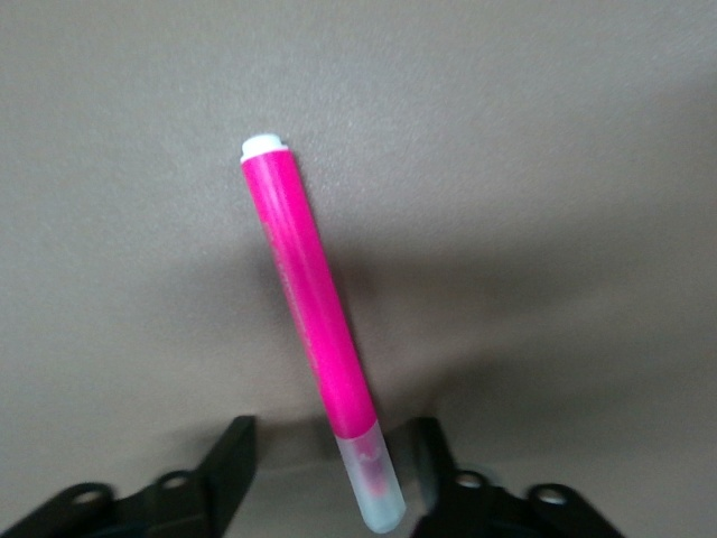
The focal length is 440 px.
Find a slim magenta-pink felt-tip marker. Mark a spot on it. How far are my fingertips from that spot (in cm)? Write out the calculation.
Where the fingertips would meet: at (334, 438), depth ≈ 16.4 cm
Slim magenta-pink felt-tip marker: at (270, 168), depth ≈ 12.4 cm
Ahead = object depth - fingertip depth = 12.4 - 16.4 = -4.0 cm
Right of the fingertips ≈ -1.6 cm
Down from the fingertips ≈ -9.2 cm
Total distance = √(ahead² + right² + down²) = √((-4.0)² + (-1.6)² + (-9.2)²) = 10.2 cm
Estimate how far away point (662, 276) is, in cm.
13.7
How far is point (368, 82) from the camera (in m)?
0.127
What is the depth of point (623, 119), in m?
0.129
